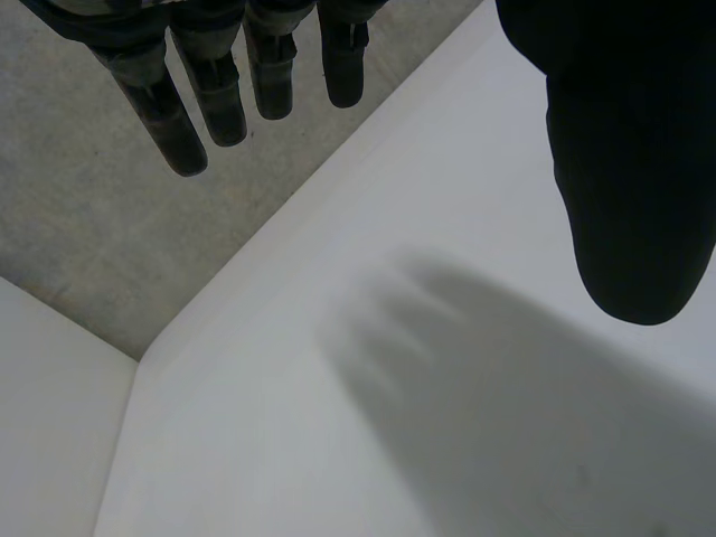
depth from camera for pixel (263,224)
Reply in plain English.
Pixel (263,224) sits about 655 millimetres away.
So how far away from us is pixel (30,404) in this picture? Reply in plain English.
It's about 430 millimetres away.
camera to pixel (110,220) distance pls
Reply in plain English.
Roughly 589 millimetres.
